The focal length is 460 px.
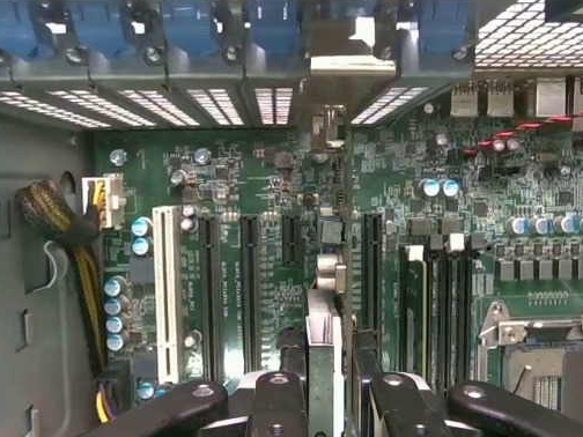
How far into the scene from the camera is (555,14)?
3.96 inches

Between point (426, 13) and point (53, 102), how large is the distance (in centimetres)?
11.6

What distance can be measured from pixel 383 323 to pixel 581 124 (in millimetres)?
132

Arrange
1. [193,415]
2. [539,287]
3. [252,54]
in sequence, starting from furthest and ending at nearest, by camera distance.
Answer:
[539,287] > [252,54] > [193,415]

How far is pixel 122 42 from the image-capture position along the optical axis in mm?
108

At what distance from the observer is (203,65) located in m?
0.118

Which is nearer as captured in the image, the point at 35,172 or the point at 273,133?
the point at 35,172

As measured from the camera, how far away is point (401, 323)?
23.2 cm

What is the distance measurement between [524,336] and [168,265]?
0.185 m

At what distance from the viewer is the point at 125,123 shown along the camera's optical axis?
19.9cm

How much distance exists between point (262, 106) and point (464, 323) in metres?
0.152

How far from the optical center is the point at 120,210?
0.219 m

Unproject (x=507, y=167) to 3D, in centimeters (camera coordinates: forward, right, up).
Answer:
(21.9, 10.5, 2.5)

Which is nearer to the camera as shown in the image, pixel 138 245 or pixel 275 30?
pixel 275 30

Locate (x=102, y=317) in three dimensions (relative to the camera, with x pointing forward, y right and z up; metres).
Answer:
(0.224, -0.092, -0.048)

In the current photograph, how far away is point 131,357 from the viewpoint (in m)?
0.230

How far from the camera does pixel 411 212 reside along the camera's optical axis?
230 mm

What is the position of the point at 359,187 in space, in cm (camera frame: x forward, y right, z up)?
(22.9, 3.4, 1.6)

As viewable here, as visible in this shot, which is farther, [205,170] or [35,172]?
[205,170]

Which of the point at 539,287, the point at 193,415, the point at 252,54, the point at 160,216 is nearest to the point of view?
the point at 193,415

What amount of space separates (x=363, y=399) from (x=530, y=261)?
157 mm

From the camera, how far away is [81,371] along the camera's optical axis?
0.218 m

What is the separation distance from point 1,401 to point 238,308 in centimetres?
10.4
